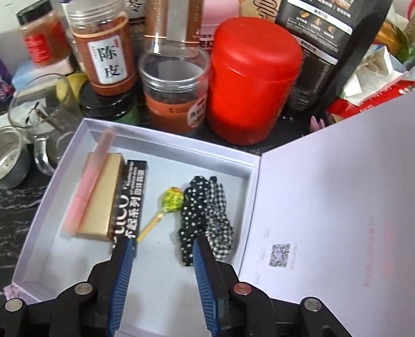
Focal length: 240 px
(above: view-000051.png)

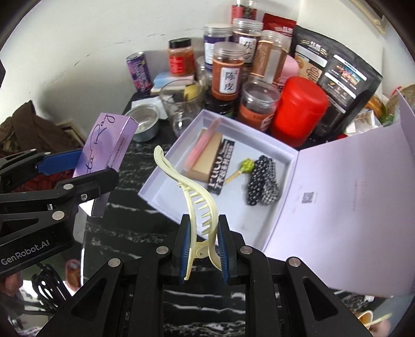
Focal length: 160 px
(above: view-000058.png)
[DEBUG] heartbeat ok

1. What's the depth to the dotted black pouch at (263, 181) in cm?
28.9 cm
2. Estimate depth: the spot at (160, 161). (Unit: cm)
12.2 cm
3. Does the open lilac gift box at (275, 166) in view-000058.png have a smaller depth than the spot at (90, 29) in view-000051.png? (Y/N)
N
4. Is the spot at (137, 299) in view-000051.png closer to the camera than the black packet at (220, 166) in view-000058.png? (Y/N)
Y
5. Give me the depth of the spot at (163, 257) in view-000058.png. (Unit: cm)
7.2 cm
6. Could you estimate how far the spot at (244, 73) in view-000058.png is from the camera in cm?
26.1 cm
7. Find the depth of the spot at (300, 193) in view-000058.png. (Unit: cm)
21.4 cm
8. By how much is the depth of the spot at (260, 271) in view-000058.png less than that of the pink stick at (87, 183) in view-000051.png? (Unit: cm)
17.3 cm
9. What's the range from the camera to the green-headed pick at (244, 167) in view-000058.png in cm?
30.5 cm
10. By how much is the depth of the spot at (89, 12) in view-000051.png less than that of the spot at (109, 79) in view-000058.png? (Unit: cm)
24.7 cm
